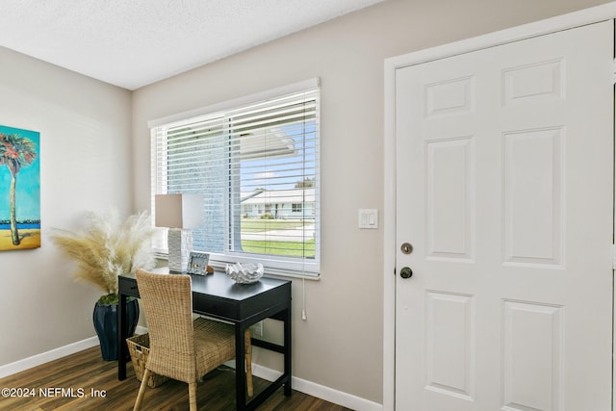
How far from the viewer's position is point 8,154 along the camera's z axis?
2.49 m

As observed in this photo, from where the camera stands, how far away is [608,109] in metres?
1.39

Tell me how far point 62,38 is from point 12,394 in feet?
8.04

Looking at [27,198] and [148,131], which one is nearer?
[27,198]

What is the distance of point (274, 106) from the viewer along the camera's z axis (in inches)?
95.0

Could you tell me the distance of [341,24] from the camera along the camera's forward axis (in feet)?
6.82

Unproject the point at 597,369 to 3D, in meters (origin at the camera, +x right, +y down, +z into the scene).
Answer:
(1.24, 0.70, 1.42)

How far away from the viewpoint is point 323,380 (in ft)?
7.07

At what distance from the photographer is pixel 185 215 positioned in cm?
243

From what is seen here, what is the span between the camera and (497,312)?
161cm

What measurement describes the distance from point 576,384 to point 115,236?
3.12 m

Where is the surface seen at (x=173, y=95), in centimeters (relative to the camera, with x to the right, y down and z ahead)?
(-121, -99, 300)

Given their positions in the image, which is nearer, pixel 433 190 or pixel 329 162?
pixel 433 190

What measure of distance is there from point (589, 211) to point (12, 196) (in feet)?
11.8

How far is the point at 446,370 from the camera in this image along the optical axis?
174cm

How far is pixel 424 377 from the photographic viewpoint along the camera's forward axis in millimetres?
1804

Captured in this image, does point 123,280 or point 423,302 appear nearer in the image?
point 423,302

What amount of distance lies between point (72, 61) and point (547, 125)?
330 centimetres

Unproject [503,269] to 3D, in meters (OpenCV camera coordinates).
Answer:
(0.94, 0.30, 1.60)

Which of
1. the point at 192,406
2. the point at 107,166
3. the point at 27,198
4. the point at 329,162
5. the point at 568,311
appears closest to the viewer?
the point at 568,311

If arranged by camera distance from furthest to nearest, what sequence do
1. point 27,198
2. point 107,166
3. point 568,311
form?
1. point 107,166
2. point 27,198
3. point 568,311

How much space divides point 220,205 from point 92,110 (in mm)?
1527

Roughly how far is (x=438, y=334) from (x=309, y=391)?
980mm
